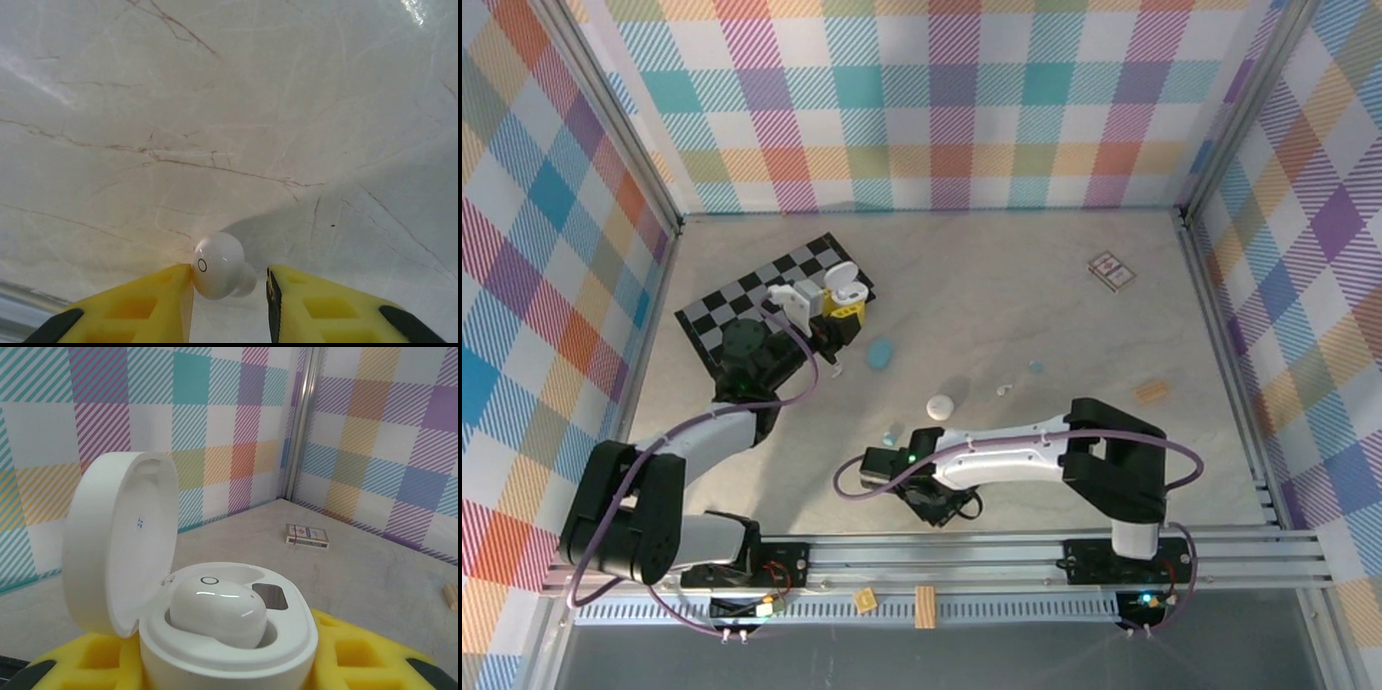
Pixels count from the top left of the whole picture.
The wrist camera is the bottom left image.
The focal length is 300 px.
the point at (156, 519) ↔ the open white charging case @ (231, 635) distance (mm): 46
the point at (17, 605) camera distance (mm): 403
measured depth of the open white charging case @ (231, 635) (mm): 56
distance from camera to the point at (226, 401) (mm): 642
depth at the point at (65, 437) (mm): 439
